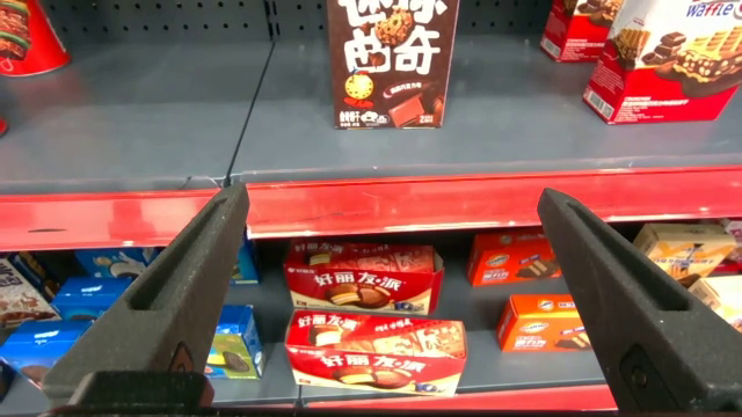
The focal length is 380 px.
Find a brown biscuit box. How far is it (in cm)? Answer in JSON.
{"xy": [390, 34], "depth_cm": 27.3}
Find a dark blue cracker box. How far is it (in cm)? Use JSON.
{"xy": [86, 297], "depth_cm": 54.5}
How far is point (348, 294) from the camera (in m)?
0.64
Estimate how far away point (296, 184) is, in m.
0.28
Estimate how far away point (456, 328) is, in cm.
52.0
